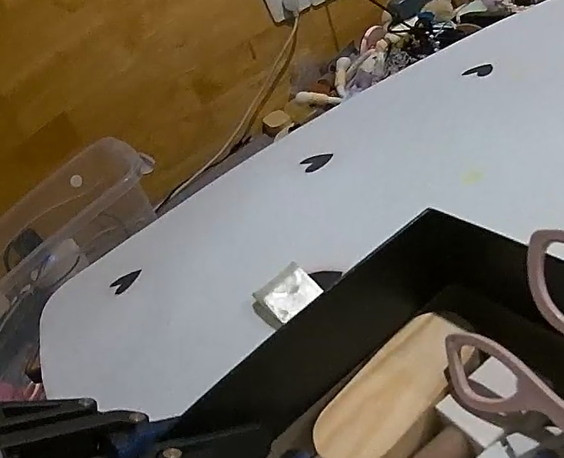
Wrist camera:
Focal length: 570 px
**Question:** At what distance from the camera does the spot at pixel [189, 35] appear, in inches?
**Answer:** It's 41.1 in away.

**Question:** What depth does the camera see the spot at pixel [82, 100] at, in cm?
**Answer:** The spot at pixel [82, 100] sits about 101.4 cm away.

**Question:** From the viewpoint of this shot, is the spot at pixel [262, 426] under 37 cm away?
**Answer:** yes

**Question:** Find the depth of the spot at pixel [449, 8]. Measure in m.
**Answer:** Roughly 0.999 m.

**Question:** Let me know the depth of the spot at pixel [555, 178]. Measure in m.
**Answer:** 0.325 m from the camera.

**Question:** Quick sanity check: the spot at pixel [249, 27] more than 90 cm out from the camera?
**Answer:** yes

